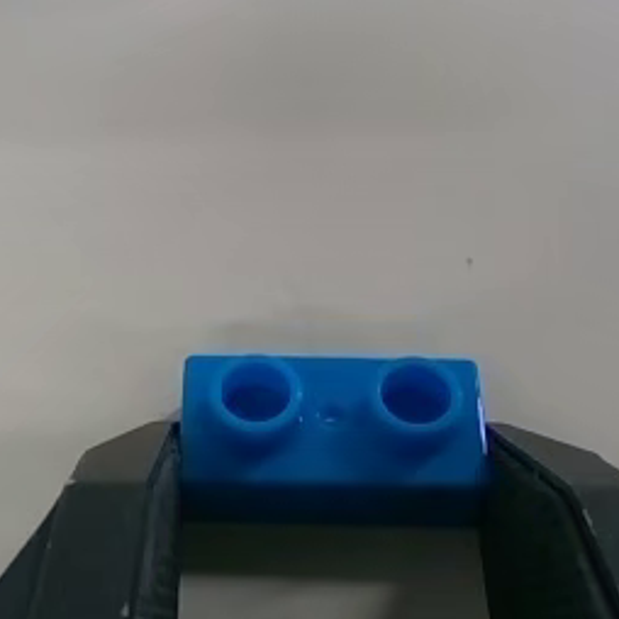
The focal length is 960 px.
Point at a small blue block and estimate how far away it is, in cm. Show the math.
Location: (335, 437)
Endpoints: (181, 441), (486, 441)
Size in the image = 486 - 181 = 305 px
True size ≈ 3.2 cm
Distance = focal length · true size / size in the image = 960 · 3.2 / 305 = 10.1 cm
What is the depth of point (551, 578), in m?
0.082
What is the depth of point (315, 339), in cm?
11.2
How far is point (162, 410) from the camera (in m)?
0.106
